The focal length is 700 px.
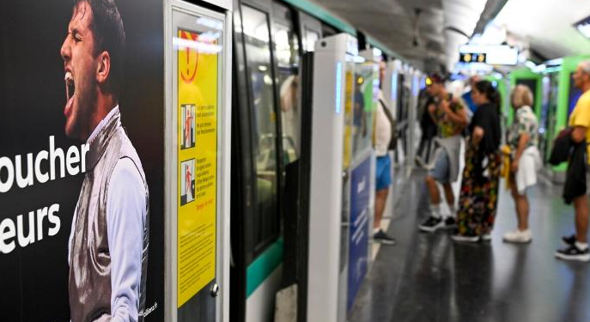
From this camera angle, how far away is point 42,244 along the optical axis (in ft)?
4.26

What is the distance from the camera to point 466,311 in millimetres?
5067

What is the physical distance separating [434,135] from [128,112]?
1206cm

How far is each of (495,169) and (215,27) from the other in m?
5.29

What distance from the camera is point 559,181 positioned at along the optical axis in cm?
1216

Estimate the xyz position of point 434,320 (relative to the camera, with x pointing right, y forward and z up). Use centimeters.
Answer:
(96, 484, -110)

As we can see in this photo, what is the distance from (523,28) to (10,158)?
13892mm

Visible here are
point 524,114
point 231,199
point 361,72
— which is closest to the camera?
point 231,199

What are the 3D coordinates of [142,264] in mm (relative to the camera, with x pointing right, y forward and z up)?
(-376, 1731, -255)

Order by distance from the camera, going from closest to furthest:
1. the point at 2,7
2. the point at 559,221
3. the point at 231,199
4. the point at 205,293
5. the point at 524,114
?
the point at 2,7, the point at 205,293, the point at 231,199, the point at 524,114, the point at 559,221

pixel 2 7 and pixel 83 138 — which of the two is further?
pixel 83 138

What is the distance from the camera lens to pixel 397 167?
14.2 m

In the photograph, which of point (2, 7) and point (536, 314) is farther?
point (536, 314)

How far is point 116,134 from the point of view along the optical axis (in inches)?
62.3

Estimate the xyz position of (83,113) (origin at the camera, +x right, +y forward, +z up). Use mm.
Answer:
(-435, 1442, 97)

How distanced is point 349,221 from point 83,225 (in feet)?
10.4

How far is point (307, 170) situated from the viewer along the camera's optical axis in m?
4.07

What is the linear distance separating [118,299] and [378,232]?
5.85 m

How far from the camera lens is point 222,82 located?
2264 millimetres

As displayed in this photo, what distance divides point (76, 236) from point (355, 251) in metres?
3.67

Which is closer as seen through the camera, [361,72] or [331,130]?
[331,130]

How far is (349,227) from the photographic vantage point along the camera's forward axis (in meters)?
4.54

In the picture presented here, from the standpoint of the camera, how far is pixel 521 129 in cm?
695
